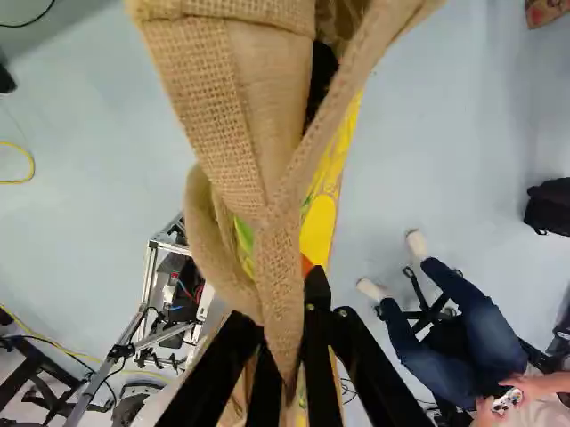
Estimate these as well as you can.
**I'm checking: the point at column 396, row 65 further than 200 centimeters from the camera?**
No

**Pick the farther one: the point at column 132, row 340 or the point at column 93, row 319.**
The point at column 93, row 319

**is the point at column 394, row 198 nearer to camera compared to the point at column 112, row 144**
No

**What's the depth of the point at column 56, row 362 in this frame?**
145.0 centimeters

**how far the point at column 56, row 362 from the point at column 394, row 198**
260.3 centimeters

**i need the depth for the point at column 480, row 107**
110.8 centimeters

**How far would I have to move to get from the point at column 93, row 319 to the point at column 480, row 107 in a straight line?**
263.1 centimeters

